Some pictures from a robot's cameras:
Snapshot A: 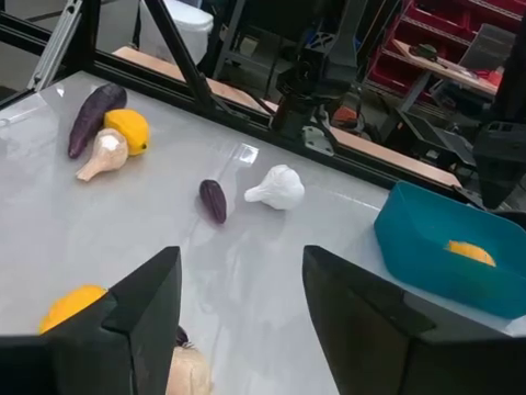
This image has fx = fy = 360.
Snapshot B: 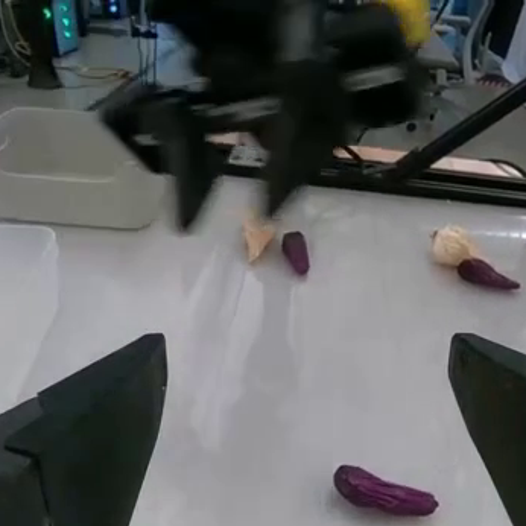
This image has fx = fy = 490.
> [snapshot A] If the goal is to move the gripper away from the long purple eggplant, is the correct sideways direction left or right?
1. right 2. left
1
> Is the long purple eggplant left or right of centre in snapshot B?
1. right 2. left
1
